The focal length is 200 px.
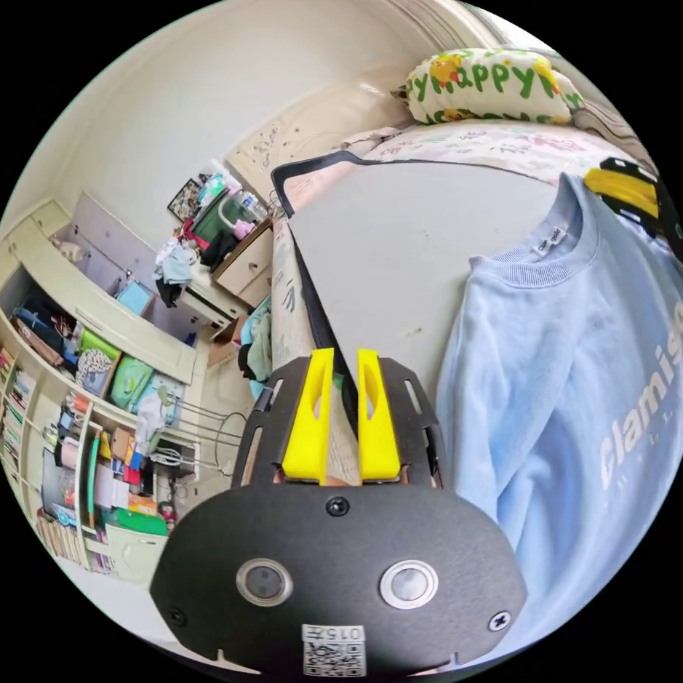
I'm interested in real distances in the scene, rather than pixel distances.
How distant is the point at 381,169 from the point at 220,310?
1.33m

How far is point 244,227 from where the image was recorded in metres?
1.06

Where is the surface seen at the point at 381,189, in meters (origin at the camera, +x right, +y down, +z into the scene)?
(0.100, -0.384, 0.429)

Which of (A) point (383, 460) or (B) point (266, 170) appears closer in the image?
(A) point (383, 460)

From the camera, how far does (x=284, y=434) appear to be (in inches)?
2.75

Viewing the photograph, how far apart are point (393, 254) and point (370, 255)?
41 mm

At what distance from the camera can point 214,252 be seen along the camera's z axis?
1.08 meters

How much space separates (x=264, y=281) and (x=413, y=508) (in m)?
1.35

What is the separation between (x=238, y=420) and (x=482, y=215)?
1.33 metres

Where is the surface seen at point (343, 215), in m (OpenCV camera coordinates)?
(0.005, -0.308, 0.448)

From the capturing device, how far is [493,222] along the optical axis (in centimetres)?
19.0

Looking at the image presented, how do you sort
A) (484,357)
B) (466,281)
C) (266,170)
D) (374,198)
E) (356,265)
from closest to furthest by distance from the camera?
(484,357), (466,281), (356,265), (374,198), (266,170)

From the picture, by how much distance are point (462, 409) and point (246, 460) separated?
13.1cm

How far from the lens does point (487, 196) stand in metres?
0.22

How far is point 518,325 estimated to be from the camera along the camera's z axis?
12.4 centimetres

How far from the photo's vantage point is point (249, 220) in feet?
3.60

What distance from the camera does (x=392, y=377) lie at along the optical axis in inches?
3.78

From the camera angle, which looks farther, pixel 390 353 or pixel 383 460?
pixel 390 353

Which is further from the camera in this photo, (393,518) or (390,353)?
(390,353)

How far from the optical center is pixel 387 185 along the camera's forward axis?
0.43m

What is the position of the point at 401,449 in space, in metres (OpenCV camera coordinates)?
(0.021, 0.038, 0.065)

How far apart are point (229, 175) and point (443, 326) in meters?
1.62

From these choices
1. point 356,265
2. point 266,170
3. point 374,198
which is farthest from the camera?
point 266,170
